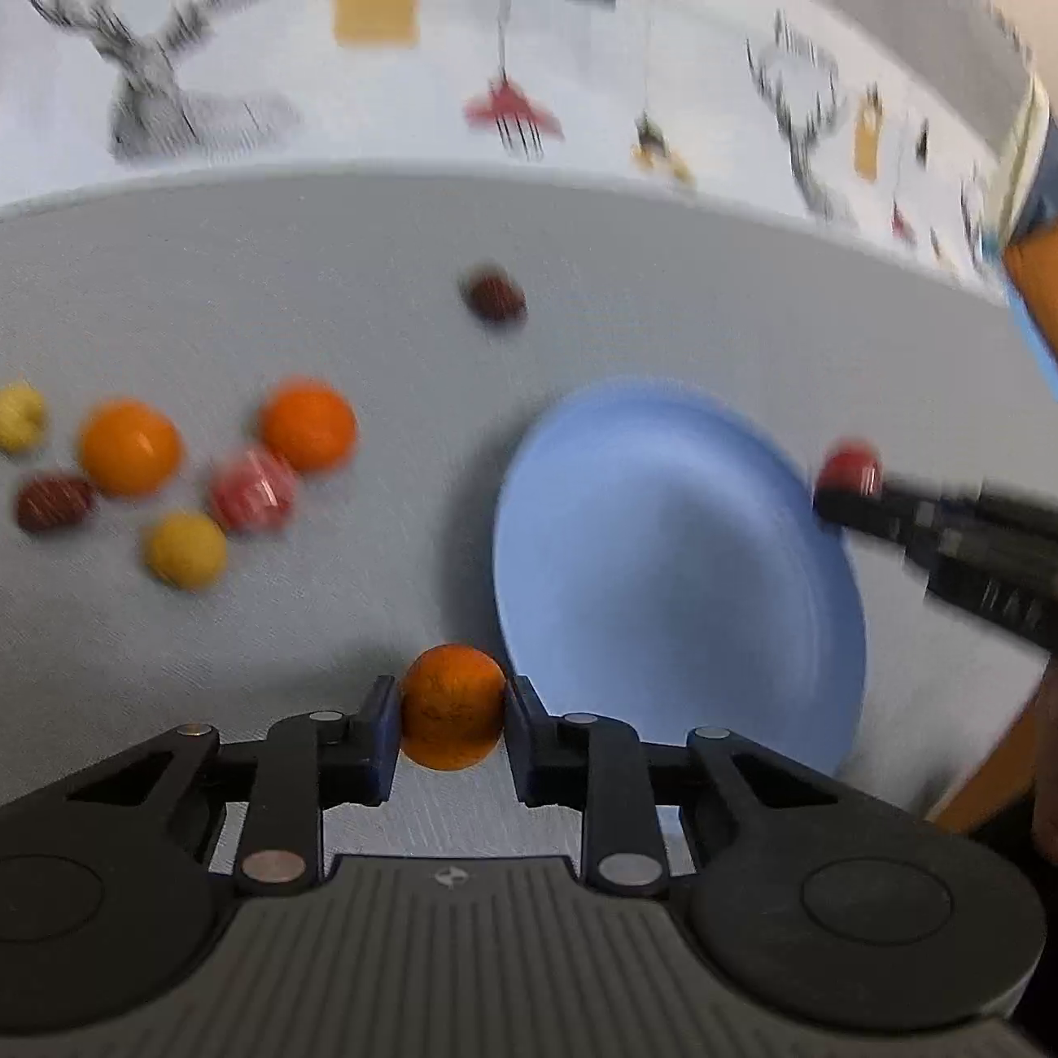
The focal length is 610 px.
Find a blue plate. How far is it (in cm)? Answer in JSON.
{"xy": [675, 589], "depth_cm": 25.6}
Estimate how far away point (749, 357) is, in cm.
34.5
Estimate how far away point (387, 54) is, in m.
0.317
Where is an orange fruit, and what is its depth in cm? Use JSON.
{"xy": [453, 710], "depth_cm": 14.2}
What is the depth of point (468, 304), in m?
0.291
